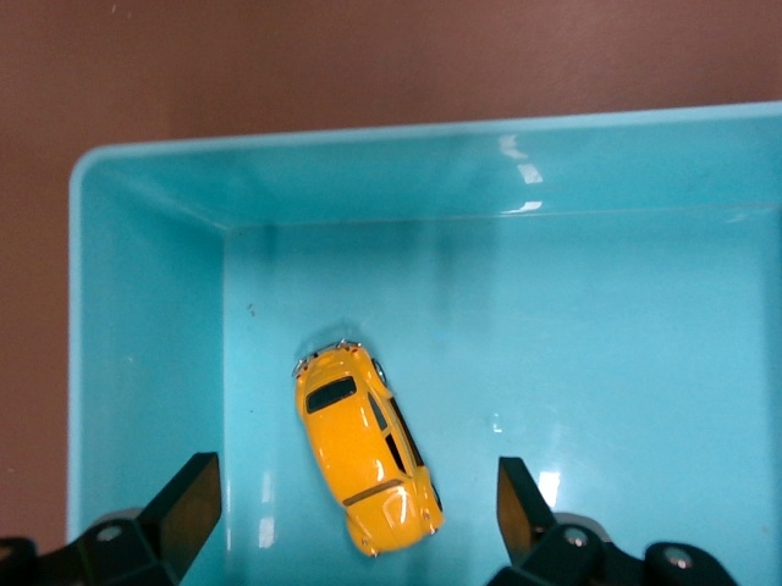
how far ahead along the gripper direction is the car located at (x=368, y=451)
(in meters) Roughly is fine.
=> about 0.06 m
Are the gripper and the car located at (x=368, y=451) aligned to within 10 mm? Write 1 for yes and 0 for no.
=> 0
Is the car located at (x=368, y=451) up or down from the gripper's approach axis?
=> down
